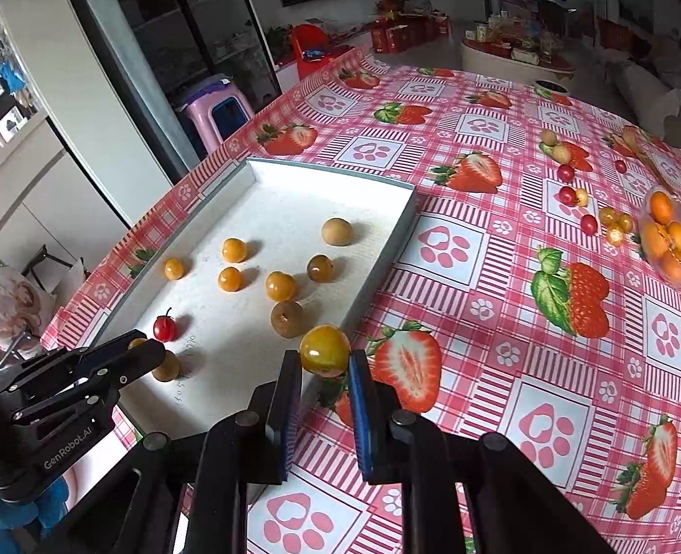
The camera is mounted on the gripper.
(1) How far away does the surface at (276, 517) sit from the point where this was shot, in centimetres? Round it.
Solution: 15
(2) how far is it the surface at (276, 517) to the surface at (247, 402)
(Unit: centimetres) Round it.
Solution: 9
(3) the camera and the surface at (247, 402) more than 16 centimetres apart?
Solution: Yes
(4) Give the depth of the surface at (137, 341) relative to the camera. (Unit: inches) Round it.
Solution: 7
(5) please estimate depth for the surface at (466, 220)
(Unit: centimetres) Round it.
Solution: 27
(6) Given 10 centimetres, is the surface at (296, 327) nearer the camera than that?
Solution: No
